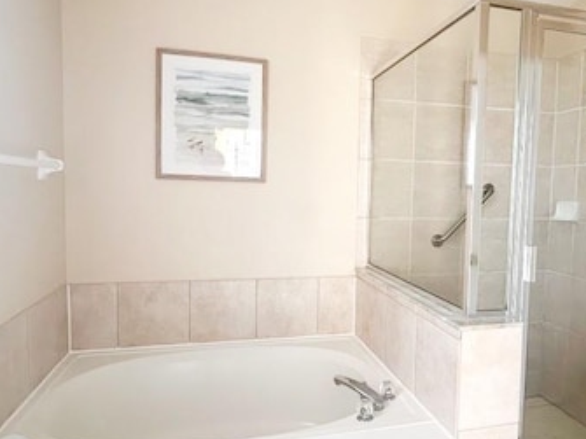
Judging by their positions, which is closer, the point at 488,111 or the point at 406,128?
the point at 488,111

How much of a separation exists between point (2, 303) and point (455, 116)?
173 centimetres

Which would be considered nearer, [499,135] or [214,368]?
[499,135]

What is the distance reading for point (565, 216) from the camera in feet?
6.15

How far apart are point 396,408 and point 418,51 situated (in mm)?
1502

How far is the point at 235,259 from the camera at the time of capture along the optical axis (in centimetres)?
233

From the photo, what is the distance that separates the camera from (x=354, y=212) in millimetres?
2394

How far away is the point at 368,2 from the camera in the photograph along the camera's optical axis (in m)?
2.34

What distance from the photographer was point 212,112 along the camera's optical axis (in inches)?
88.2

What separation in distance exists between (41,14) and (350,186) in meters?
1.48

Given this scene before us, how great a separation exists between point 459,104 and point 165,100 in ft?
4.30

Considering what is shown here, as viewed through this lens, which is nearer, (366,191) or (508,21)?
(508,21)

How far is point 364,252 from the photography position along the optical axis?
2.42 metres

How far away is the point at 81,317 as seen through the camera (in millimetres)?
2241

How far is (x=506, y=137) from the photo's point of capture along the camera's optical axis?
153 cm

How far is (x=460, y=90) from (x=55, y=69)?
5.46 feet

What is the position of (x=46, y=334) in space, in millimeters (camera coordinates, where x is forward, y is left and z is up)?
(1968, 963, -461)

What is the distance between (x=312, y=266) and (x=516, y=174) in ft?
3.79

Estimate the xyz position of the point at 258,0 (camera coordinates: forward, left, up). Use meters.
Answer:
(2.25, 0.15, 1.04)

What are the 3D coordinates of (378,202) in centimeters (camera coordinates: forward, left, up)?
(237, -46, 9)

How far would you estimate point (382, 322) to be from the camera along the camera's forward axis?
2.05 meters
